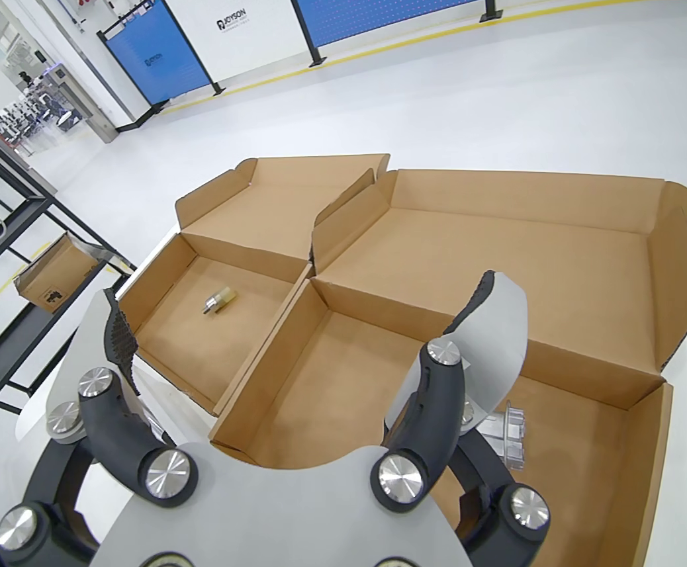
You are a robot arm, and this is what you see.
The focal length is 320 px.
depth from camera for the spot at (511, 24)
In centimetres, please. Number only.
206.0
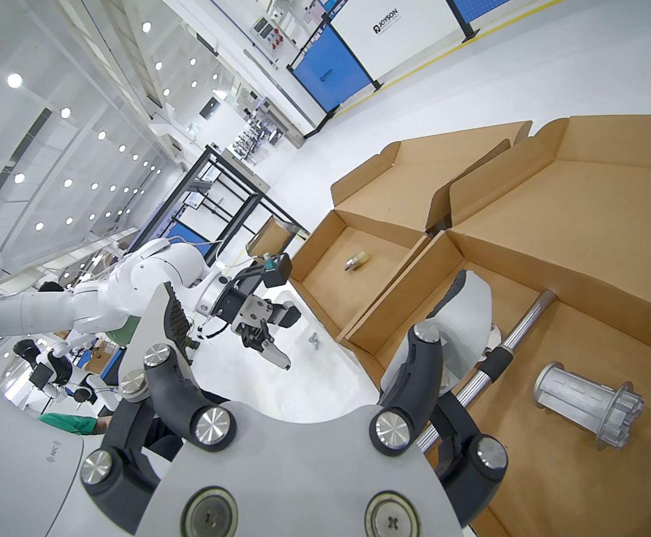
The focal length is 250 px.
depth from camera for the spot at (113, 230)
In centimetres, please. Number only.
474.5
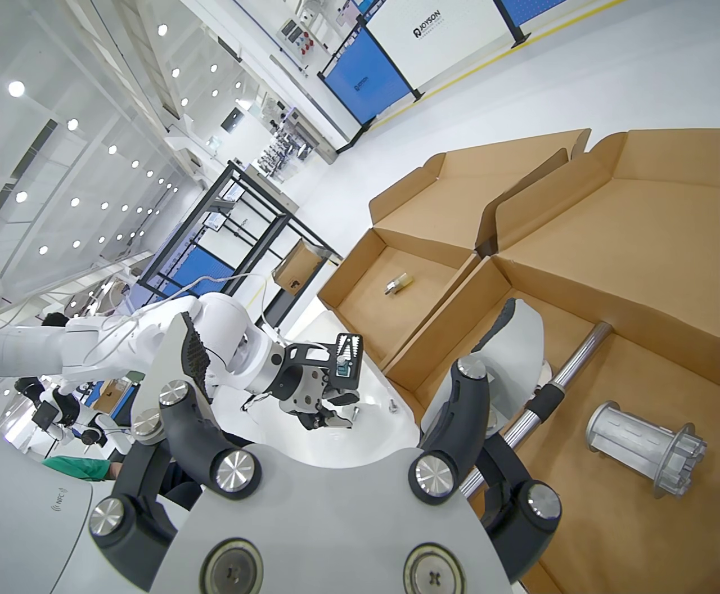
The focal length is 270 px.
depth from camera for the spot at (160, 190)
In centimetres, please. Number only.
483.2
